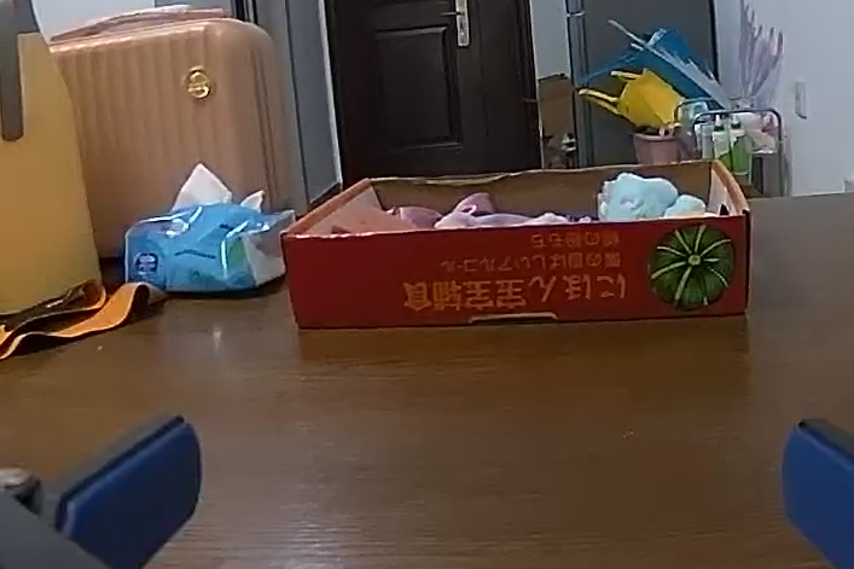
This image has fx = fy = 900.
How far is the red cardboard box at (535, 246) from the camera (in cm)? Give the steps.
Actual size: about 32.4 cm
Opposite edges: (286, 257), (748, 237)
Apparent size = sqrt((748 - 286)^2 + (257 - 237)^2) = 462 px
Distance = focal length * actual size / apparent size = 900 * 32.4 / 462 = 63.1 cm
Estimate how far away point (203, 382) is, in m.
0.557
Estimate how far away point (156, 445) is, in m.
0.113
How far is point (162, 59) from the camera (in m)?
0.843
